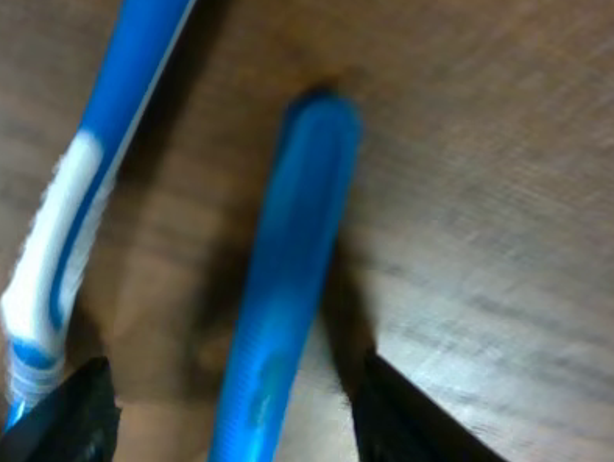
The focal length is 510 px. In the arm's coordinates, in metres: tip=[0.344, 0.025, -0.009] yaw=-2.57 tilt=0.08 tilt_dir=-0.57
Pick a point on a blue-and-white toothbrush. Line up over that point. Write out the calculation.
Blue-and-white toothbrush: at (39, 326)
Where the gripper would land: (234, 381)
Error right in the picture ≈ -0.031 m
Error up in the picture ≈ 0.019 m
Picture right, in the arm's axes = (cos(yaw), sin(yaw)) = (cos(-2.57), sin(-2.57)) = (-0.841, -0.541)
Picture up, in the arm's axes = (-sin(yaw), cos(yaw)) = (0.541, -0.841)
Move = error right × picture right + error up × picture up = -0.031 × (-0.841, -0.541) + 0.019 × (0.541, -0.841) = (0.036, 0.001) m
New position = tip + move = (0.344, 0.025) + (0.036, 0.001) = (0.380, 0.026) m
Length of the move = √(0.036² + 0.001²) = 0.036 m
Lined up already (within 0.02 m)? 0.036 ≥ 0.02, so no
